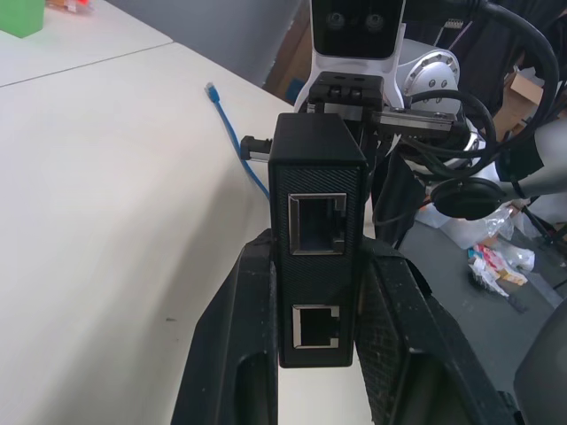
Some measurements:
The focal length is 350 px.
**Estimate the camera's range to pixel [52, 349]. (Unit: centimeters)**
17.2 centimeters from the camera.

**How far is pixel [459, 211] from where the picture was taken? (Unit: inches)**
13.3 inches or so.

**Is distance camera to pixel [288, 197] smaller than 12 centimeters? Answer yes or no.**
yes

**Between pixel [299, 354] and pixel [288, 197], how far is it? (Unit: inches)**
Close to 1.6 inches.

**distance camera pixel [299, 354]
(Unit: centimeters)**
Around 9.0 centimeters.

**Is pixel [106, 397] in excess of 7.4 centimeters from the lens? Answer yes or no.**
yes

